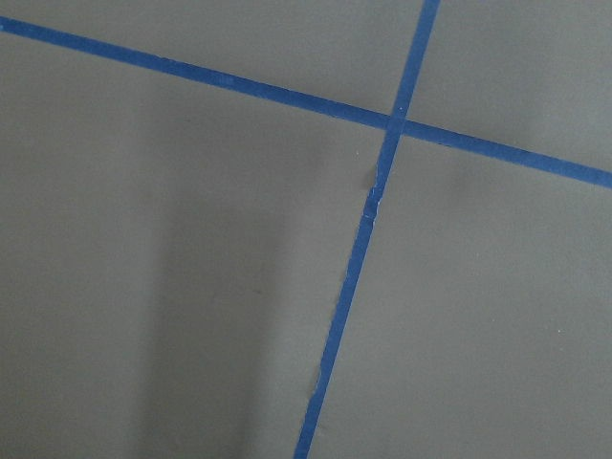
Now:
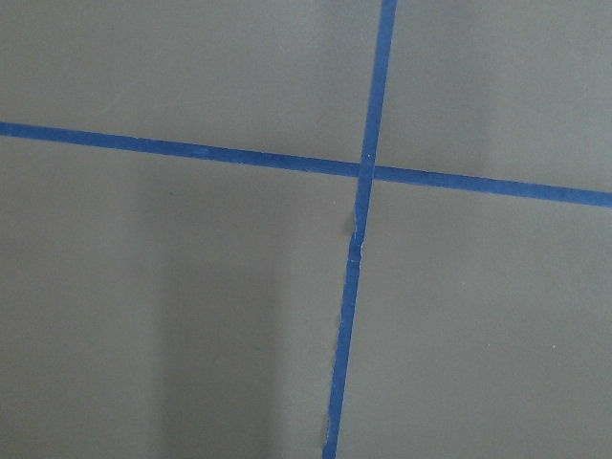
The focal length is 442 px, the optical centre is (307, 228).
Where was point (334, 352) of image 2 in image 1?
[334, 306]
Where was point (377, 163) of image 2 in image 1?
[408, 117]
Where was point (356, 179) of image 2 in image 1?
[383, 131]
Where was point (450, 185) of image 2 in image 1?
[481, 151]
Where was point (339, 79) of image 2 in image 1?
[382, 22]
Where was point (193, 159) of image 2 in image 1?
[216, 87]
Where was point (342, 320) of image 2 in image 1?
[348, 275]
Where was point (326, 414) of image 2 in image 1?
[318, 366]
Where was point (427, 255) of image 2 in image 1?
[445, 221]
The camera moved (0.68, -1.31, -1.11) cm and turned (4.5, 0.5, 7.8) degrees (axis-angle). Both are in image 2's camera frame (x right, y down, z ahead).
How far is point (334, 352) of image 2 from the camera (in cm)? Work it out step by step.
Match in image 1: (334, 306)
Lens distortion: small
With the camera's turn undone = (334, 306) rotated by (-4.5, -0.5, -7.8) degrees = (343, 338)
Parallax in y = 338 - 352 = -14 px
Pixels from centre = 338 - 228 = 110 px
Depth = (focal length × move down - pixels from centre × move ahead) / parallax = (442 × (-1.31) - 110 × (-1.11)) / (-14) = (-579.02 - (-122.1)) / (-14) = -456.92 / (-14) = 32.6 cm
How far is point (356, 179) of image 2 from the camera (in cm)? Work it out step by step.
Match in image 1: (383, 131)
Lens distortion: small
With the camera's turn undone = (383, 131) rotated by (-4.5, -0.5, -7.8) degrees = (367, 158)
Parallax in y = 158 - 179 = -21 px
Pixels from centre = 158 - 228 = -70 px
Depth = (focal length × move down - pixels from centre × move ahead) / parallax = (442 × (-1.31) - (-70) × (-1.11)) / (-21) = (-579.02 - 77.7) / (-21) = -656.72 / (-21) = 31.3 cm
